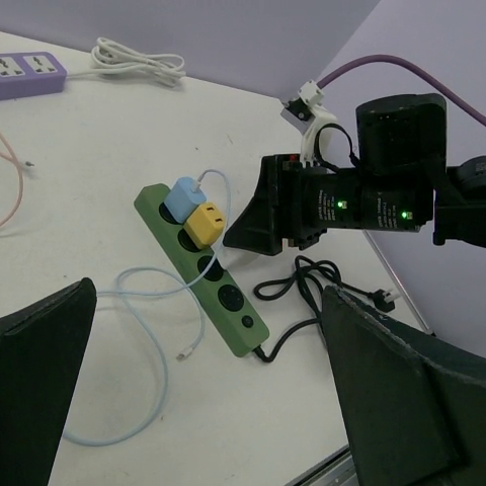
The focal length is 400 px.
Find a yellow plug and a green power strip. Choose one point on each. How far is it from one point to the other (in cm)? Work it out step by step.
Yellow plug: pixel (206, 223), depth ≈ 47.9 cm
Green power strip: pixel (230, 311), depth ≈ 47.9 cm
Gap across the image ≈ 11.0 cm
Depth gap = 47.9 - 47.9 = 0.0 cm
Straight-line distance = √(gap across the image² + depth gap²) = √(11.0² + 0.0²) = 11.0 cm
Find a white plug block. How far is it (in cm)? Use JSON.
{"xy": [5, 65], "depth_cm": 50.7}
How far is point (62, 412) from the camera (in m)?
0.12
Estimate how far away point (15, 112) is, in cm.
51.3
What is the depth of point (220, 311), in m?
0.48
